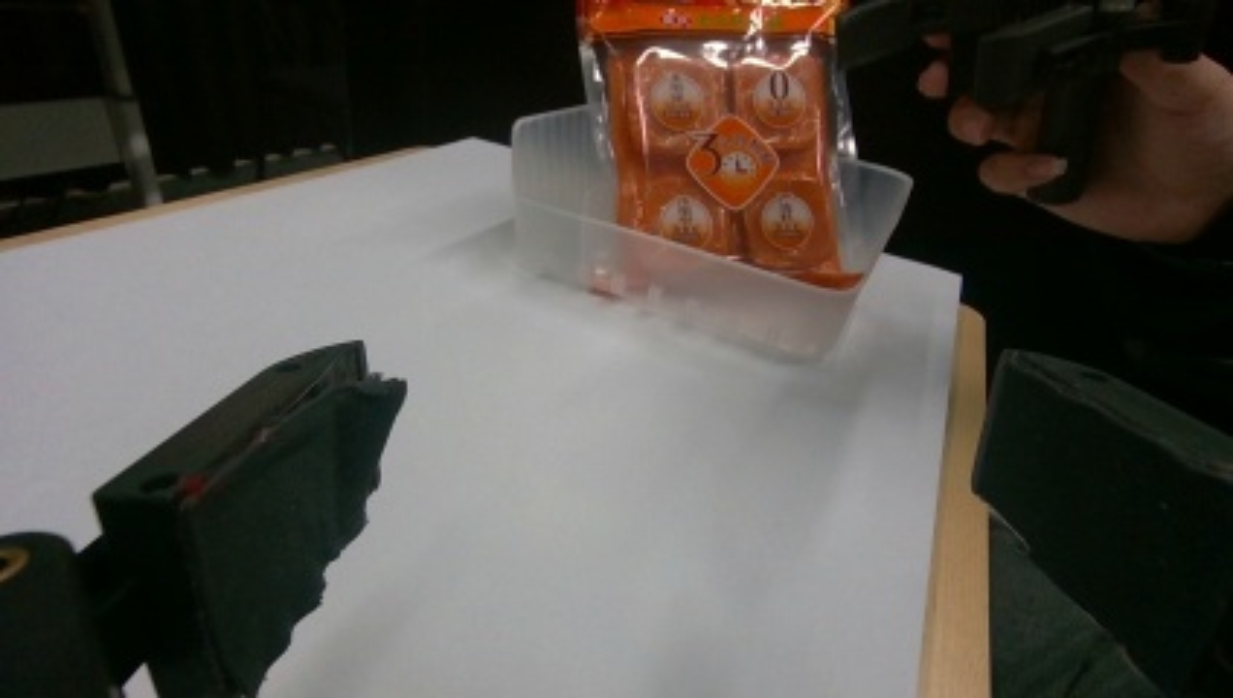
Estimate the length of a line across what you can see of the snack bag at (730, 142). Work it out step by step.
Actual span ~ 14.6 cm
Opposite edges: (609, 149), (847, 136)
Apparent span = sqrt((847 - 609)**2 + (149 - 136)**2) = 238 px
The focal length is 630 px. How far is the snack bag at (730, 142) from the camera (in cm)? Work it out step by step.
Depth = focal length * actual span / apparent span = 630 * 14.6 / 238 = 38.6 cm
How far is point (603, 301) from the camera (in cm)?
40.6
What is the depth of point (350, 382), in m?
0.084
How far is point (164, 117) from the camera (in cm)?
202.4
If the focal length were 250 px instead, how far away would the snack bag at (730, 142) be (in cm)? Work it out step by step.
Depth = focal length * actual span / apparent span = 250 * 14.6 / 238 = 15.3 cm
